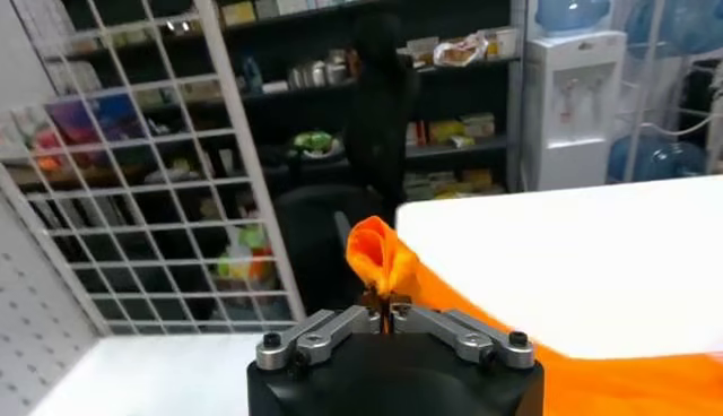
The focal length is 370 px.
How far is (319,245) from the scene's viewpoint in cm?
116.9

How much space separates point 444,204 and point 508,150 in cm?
147.2

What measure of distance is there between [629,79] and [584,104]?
0.853ft

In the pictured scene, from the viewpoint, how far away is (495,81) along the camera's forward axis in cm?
180.4

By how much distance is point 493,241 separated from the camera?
21.28 inches

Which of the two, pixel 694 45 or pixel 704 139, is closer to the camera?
pixel 694 45

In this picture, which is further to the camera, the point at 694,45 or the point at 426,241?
the point at 694,45

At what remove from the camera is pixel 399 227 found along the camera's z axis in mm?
614

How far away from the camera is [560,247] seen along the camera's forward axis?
506 mm

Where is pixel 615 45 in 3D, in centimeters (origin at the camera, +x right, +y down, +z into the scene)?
(96.1, -62.5, 140.3)

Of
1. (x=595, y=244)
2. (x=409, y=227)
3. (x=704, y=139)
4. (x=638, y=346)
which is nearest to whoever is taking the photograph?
(x=638, y=346)

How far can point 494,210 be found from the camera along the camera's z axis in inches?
24.05

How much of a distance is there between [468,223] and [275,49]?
1.637 meters

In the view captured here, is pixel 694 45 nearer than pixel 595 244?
No

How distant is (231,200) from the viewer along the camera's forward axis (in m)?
1.897

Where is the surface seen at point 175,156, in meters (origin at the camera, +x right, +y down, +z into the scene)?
(-1.037, -0.294, 2.040)

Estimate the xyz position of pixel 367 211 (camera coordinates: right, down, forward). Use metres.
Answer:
(0.013, 0.007, 1.174)

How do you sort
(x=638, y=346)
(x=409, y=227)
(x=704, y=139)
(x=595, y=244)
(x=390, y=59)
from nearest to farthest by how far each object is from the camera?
(x=638, y=346), (x=595, y=244), (x=409, y=227), (x=390, y=59), (x=704, y=139)

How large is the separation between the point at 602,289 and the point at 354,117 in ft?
4.026

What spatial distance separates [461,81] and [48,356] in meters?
1.814

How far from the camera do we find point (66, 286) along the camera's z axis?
0.481 m

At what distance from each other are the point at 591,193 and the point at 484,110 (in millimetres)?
1372

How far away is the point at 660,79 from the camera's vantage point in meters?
1.785
